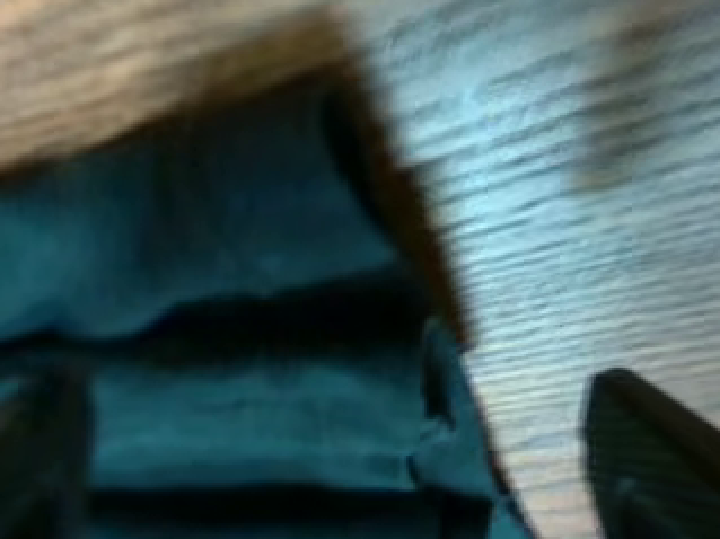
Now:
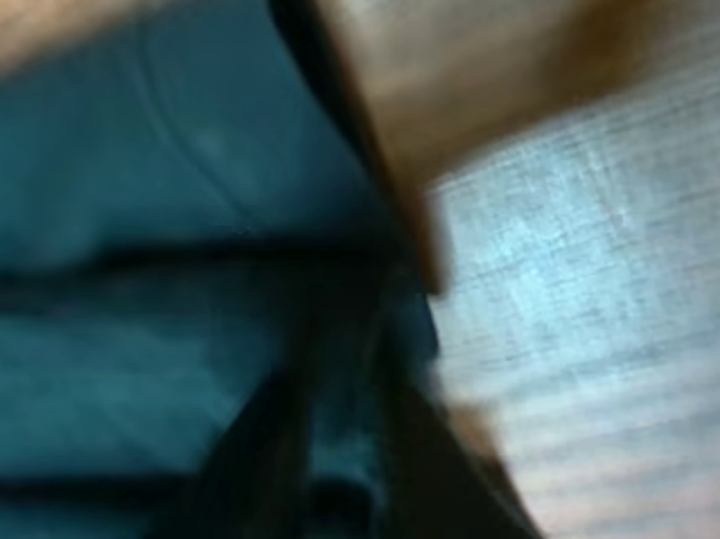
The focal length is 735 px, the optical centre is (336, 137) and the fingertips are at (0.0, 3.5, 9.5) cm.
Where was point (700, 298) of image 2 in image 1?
[696, 384]
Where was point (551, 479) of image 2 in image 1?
[552, 504]
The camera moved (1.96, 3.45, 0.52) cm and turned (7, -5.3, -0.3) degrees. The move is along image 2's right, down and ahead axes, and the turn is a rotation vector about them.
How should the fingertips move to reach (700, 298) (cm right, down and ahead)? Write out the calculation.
In image 1: (696, 384)
Lens distortion: small
Corrected for the turn = (696, 384) rotated by (-7, 5.3, 0.3) degrees = (805, 508)
Disparity in y = 508 − 298 = 210 px
Pixels from centre = 508 − 137 = 371 px
Depth = (focal length × move down − pixels from centre × move ahead) ÷ disparity = (735 × 3.45 − 371 × 0.52) ÷ 210 = (2535.75 − 192.92) ÷ 210 = 2342.83 ÷ 210 = 11.2 cm
Right of the camera = (x − centre x) × depth ÷ focal length = (700 − 336) × 11.2 ÷ 735 = 5.5 cm
Down from the camera = (y − centre y) × depth ÷ focal length = (298 − 137) × 11.2 ÷ 735 = 2.5 cm
From the fingertips = (right, down, depth) − fingertips = (5.5, 2.5, 11.2) − (0.0, 3.5, 9.5) = (5.5, -1.0, 1.7) cm
Would closing now pinch that exact spot? no
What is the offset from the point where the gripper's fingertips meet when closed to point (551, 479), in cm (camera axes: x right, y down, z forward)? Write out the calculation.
In image 1: (552, 504)
Lens distortion: small
Corrected for the turn = (552, 504) rotated by (-7, 5.3, 0.3) degrees = (645, 641)
Disparity in y = 641 − 479 = 162 px
Pixels from centre = 641 − 137 = 504 px
Depth = (focal length × move down − pixels from centre × move ahead) ÷ disparity = (735 × 3.45 − 504 × 0.52) ÷ 162 = (2535.75 − 262.08) ÷ 162 = 2273.67 ÷ 162 = 14.0 cm
Right of the camera = (x − centre x) × depth ÷ focal length = (551 − 336) × 14.0 ÷ 735 = 4.1 cm
Down from the camera = (y − centre y) × depth ÷ focal length = (479 − 137) × 14.0 ÷ 735 = 6.5 cm
From the fingertips = (right, down, depth) − fingertips = (4.1, 6.5, 14.0) − (0.0, 3.5, 9.5) = (4.1, 3.0, 4.5) cm
Would closing now pinch that exact spot? no
